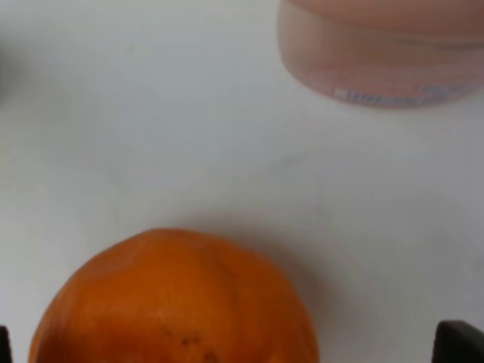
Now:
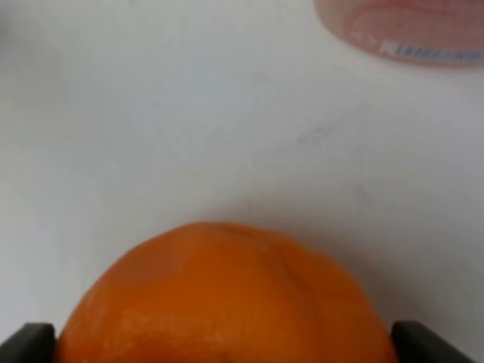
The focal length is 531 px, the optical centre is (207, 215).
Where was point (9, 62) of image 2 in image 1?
[27, 98]
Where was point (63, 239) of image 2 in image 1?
[71, 251]
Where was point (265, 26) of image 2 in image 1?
[247, 71]
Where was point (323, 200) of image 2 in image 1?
[297, 219]
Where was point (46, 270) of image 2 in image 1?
[56, 279]
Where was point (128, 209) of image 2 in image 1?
[129, 225]
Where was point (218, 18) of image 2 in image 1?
[207, 63]
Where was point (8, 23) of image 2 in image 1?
[27, 65]
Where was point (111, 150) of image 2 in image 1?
[115, 174]
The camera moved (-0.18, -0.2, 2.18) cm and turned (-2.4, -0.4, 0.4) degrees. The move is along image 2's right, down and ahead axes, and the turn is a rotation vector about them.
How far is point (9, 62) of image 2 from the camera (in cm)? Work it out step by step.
Match in image 1: (27, 98)
Lens distortion: small
With the camera's turn undone = (27, 98) rotated by (2.4, 0.4, -0.4) degrees = (28, 76)
Shift in x = 28 - 9 = 19 px
Pixels from centre = 28 - 207 = -179 px
Depth = (focal length * move right - pixels from centre * move ahead) / shift = (531 * (-0.18) - (-179) * 2.18) / 19 = (-95.58 - (-390.22)) / 19 = 294.64 / 19 = 15.5 cm
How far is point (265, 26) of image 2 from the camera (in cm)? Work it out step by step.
Match in image 1: (247, 71)
Lens distortion: small
With the camera's turn undone = (247, 71) rotated by (2.4, 0.4, -0.4) degrees = (250, 46)
Shift in y = 46 - 26 = 20 px
Pixels from centre = 46 - 215 = -169 px
Depth = (focal length * move down - pixels from centre * move ahead) / shift = (531 * (-0.2) - (-169) * 2.18) / 20 = (-106.2 - (-368.42)) / 20 = 262.22 / 20 = 13.1 cm
